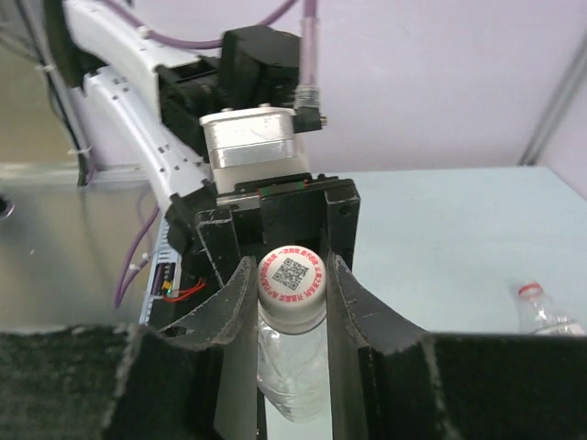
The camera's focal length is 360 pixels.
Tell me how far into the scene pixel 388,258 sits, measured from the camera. 23.5 inches
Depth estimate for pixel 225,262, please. 8.8 inches
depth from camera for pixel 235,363 2.8 inches
